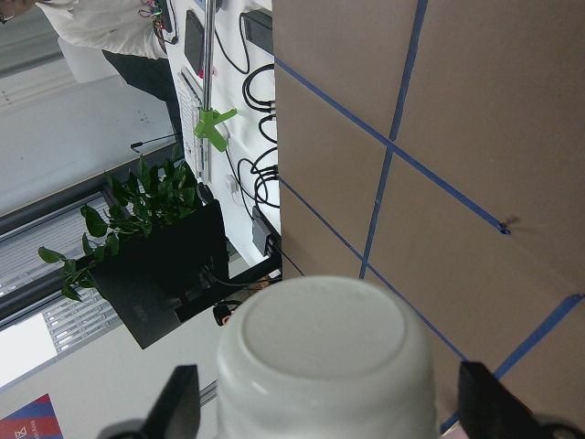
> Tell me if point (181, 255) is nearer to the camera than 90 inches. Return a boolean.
true
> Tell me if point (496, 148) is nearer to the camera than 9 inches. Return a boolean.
false
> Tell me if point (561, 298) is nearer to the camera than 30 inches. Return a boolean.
true
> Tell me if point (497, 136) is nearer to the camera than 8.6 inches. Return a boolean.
false
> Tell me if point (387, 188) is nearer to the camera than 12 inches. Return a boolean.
false
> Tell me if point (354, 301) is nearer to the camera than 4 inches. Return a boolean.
false
